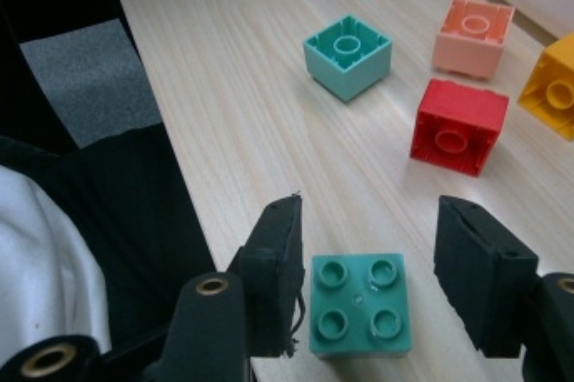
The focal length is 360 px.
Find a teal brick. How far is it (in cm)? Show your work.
Pixel: (347, 50)
Edges: (316, 77), (381, 34)
Apparent span = √((381 - 316)² + (77 - 34)²) = 78 px
Physical span ≈ 3.8 cm
Distance = focal length × physical span / apparent span = 360 × 3.8 / 78 = 17.5 cm
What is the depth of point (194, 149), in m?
0.177
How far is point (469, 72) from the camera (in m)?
0.183
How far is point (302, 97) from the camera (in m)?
0.190
